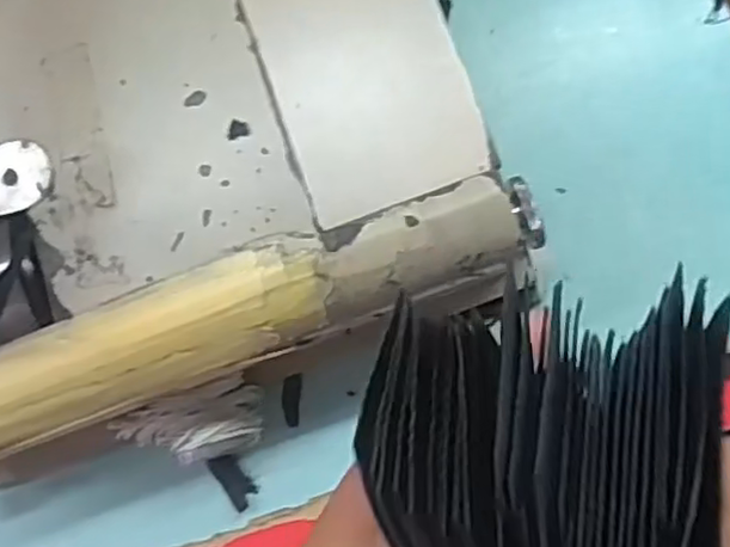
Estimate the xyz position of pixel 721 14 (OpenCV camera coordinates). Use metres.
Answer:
(0.242, -0.175, 0.485)

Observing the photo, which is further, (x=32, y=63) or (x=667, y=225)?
(x=667, y=225)

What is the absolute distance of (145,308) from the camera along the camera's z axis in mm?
370

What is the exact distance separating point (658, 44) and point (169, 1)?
32.0cm

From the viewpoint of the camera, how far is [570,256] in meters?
0.495

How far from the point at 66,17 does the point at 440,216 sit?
0.216 meters

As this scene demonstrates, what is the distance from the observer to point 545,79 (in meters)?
0.500

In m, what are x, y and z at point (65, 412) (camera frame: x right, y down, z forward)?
(-0.142, 0.064, 0.386)

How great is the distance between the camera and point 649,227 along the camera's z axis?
49.3 cm

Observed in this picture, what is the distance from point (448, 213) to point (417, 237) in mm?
19

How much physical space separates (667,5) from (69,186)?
39.4cm

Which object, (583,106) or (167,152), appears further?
(583,106)

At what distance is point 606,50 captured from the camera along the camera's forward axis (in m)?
0.497

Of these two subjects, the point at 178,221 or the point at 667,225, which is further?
the point at 667,225

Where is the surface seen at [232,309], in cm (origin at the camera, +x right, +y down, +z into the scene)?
(-6.2, 1.6, 36.8)

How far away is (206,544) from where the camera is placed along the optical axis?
512 millimetres

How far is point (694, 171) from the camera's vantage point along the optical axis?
19.21 inches

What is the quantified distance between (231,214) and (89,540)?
0.274 meters

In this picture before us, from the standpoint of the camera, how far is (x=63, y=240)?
37.7cm

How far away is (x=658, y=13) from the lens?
0.492 metres
